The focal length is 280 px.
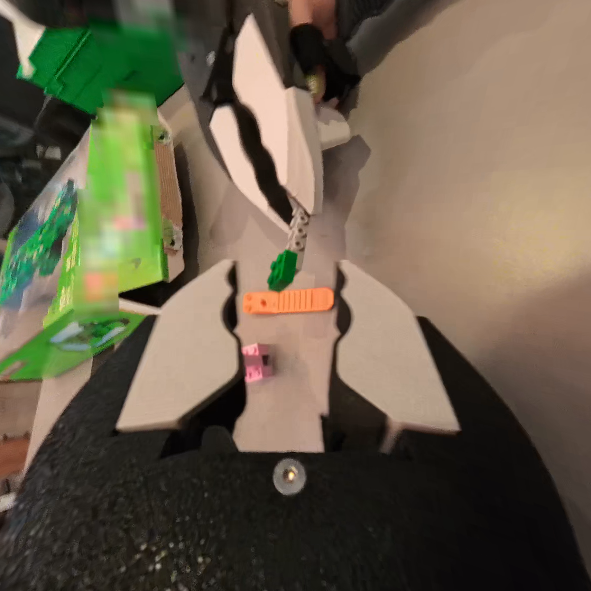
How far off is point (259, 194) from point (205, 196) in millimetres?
155

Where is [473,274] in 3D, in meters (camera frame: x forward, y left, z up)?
(0.148, -0.093, 0.012)

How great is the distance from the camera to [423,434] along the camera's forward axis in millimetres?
63

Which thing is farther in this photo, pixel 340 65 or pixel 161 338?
pixel 340 65

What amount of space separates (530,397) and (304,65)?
186mm

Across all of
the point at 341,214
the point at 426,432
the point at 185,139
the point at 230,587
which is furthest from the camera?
the point at 185,139

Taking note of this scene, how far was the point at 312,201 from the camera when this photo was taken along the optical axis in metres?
0.136

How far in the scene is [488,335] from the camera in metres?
0.141

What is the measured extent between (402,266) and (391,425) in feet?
0.395

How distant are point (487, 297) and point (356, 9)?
19.6 cm

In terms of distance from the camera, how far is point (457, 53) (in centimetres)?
17.1

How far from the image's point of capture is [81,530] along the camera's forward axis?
4.4cm

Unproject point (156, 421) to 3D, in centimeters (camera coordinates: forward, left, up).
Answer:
(6.2, 3.1, -2.7)

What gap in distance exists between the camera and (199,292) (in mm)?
102

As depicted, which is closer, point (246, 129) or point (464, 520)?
point (464, 520)

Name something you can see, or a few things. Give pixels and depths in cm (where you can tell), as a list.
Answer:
- plate [297,232]: 13.6 cm
- green set box [80,256]
- orange brick separator [287,301]: 19.9 cm

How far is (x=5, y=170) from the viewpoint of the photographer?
7.051ft

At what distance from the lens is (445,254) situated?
0.156m
